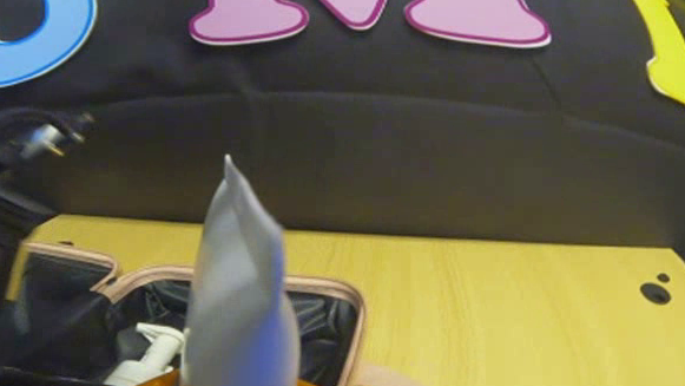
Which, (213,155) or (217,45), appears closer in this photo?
(217,45)

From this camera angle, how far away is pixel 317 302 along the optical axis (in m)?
0.287

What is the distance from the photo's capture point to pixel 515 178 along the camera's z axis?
403 mm

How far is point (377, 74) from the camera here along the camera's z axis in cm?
34.7

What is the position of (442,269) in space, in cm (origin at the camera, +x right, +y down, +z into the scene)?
(12.3, 9.3, 40.0)

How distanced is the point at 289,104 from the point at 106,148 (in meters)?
0.267

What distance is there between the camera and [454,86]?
34.7cm

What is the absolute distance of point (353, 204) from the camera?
45.1cm

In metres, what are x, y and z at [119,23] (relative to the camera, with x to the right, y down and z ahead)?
(-0.224, -0.242, 0.305)

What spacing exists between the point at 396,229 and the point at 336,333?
0.731 ft

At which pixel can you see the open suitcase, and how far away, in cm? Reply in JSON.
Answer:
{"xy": [346, 319], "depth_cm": 27.5}

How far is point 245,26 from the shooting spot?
318 mm

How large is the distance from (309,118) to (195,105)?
131 mm

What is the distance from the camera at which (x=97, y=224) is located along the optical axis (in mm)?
492

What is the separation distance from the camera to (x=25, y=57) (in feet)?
1.021

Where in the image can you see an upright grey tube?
(236, 354)

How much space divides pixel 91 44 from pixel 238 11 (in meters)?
0.191
